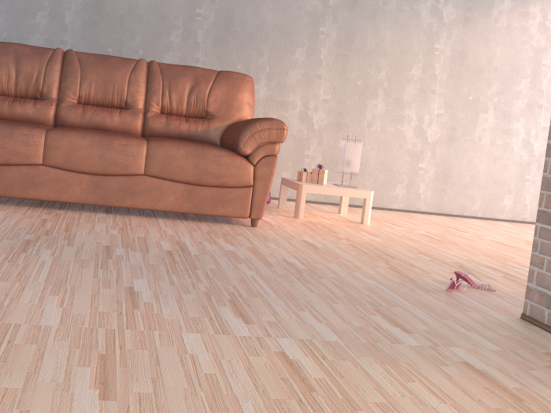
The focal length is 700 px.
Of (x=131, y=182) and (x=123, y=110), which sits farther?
(x=123, y=110)

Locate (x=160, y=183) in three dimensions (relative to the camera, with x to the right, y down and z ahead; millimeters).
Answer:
(-655, -131, 3964)

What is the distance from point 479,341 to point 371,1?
4.27 m

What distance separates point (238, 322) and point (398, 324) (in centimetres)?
56

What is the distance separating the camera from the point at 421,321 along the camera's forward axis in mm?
2406

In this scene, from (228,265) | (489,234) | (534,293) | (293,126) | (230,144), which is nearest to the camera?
(534,293)

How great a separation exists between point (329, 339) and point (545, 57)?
516 cm

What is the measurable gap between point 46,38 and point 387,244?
10.3 ft

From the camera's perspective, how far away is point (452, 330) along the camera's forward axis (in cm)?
234

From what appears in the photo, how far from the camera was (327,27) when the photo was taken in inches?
230

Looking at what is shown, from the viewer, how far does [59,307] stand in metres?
2.02

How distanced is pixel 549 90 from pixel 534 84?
0.15 m

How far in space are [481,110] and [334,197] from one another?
1.55 meters

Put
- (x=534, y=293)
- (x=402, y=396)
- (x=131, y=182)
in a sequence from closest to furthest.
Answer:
(x=402, y=396)
(x=534, y=293)
(x=131, y=182)

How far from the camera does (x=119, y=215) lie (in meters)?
3.97

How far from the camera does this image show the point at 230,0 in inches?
222

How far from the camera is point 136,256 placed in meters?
2.87

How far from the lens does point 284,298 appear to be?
2.48 m

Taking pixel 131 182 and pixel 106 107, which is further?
pixel 106 107

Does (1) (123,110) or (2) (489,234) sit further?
(2) (489,234)

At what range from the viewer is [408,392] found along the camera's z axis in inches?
67.1

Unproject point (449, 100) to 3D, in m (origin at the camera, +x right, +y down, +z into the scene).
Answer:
(1.53, -0.94, 6.19)

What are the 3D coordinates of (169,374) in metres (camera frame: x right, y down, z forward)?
(-0.24, 0.39, 1.62)
